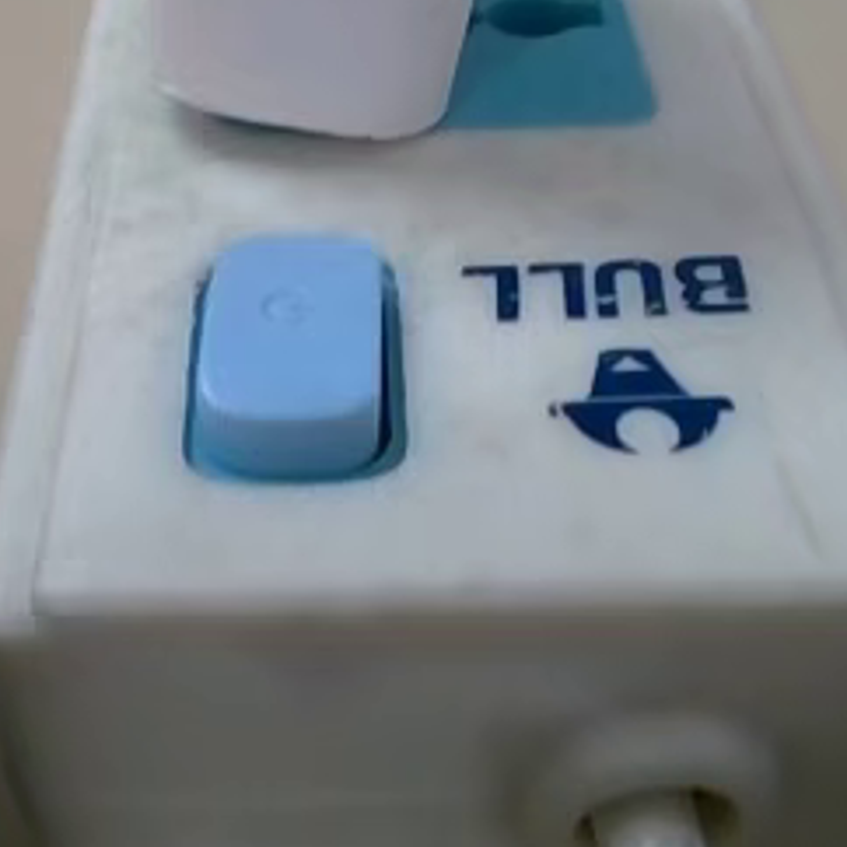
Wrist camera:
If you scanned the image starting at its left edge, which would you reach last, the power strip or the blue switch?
The power strip.
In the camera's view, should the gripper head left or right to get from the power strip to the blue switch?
Left.
